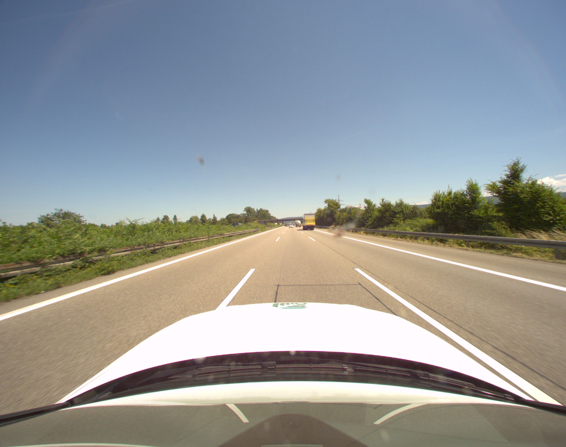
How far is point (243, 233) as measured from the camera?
94.0 feet

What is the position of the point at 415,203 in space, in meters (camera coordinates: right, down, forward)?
(15.65, -2.25, 25.86)

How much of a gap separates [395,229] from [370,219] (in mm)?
9911

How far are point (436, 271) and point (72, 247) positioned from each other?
11.8 metres

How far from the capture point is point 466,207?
16205 mm

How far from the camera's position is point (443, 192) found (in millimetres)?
19195

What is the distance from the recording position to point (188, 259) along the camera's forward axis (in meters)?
9.44

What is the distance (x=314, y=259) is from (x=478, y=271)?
5.25 meters

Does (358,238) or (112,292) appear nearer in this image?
(112,292)

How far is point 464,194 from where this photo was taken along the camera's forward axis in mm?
16343

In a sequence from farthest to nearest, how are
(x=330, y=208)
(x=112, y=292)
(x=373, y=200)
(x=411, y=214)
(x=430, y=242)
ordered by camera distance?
(x=330, y=208), (x=373, y=200), (x=411, y=214), (x=430, y=242), (x=112, y=292)

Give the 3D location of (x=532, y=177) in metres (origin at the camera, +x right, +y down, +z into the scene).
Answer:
(14.89, -2.68, 12.86)

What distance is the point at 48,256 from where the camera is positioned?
554cm

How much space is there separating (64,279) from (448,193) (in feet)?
77.8

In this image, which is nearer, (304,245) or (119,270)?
(119,270)

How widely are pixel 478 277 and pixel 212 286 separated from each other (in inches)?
276

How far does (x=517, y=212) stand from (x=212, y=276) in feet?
56.6

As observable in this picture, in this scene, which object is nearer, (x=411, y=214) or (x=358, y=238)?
(x=358, y=238)

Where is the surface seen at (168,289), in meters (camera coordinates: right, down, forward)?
(-2.81, 1.57, 5.01)

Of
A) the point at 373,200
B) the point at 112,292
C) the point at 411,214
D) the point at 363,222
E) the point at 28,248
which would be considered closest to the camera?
the point at 112,292

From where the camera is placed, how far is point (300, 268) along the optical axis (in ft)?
23.6

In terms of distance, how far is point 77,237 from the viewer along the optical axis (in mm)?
7404

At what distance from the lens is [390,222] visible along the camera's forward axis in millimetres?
28298
